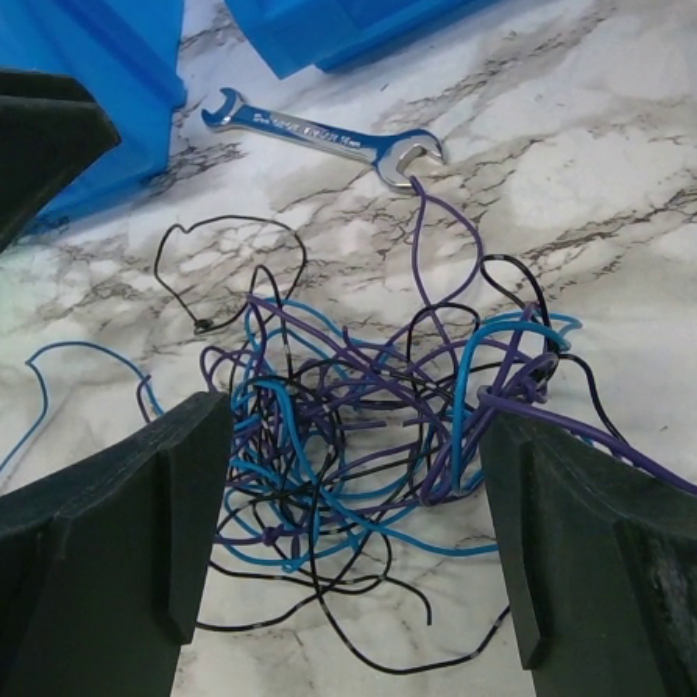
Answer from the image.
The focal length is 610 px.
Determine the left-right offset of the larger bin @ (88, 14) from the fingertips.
13 cm left
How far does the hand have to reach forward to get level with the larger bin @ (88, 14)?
approximately 22 cm
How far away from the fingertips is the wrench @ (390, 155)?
approximately 16 cm
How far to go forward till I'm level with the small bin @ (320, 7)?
approximately 19 cm
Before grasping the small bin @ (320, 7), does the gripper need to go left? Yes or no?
yes
